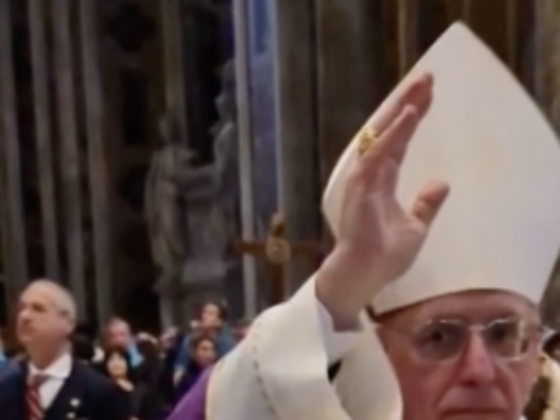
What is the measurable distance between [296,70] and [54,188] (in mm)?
6746

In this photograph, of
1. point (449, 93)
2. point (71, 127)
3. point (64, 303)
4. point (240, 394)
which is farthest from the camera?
point (71, 127)

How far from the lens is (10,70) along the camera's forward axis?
19002 mm

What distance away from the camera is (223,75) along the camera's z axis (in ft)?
52.5

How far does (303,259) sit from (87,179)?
22.1 feet

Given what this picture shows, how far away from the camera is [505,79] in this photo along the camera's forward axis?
2.02 m

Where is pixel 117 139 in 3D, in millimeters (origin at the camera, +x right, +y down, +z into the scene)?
(-2238, -978, 17700)

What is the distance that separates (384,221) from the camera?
161cm

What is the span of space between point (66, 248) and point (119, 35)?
3167 mm

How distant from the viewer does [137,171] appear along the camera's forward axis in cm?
1787

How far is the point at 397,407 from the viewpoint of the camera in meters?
1.73

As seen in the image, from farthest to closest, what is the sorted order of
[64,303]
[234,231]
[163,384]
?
[234,231], [163,384], [64,303]

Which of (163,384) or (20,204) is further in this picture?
(20,204)

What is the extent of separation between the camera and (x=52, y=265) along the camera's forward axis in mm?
18511

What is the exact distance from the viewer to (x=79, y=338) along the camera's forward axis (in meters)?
8.22

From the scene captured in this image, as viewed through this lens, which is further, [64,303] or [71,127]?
[71,127]

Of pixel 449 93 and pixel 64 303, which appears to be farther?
pixel 64 303

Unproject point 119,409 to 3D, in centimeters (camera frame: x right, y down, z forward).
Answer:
(-68, 84, 538)

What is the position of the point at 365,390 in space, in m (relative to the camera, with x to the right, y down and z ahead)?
(0.12, 0.25, 1.74)

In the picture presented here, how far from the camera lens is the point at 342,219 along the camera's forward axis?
5.36 ft

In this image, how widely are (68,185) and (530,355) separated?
16439 millimetres

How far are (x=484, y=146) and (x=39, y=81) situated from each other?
17.1m

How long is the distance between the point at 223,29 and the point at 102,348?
750 centimetres
